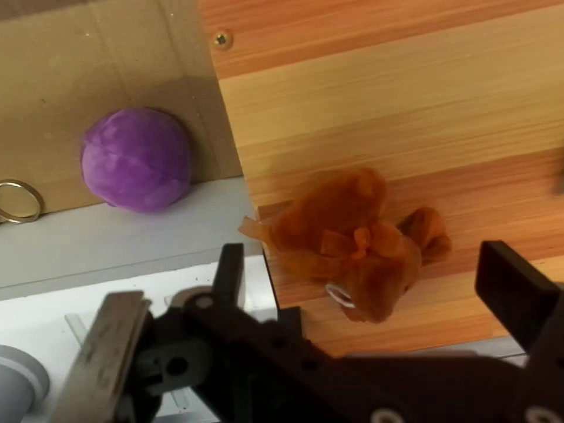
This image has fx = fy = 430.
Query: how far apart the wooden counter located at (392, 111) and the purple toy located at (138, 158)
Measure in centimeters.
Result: 14.5
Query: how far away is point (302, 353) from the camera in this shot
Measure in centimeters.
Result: 8.7
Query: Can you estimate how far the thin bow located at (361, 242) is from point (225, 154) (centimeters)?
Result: 15.5
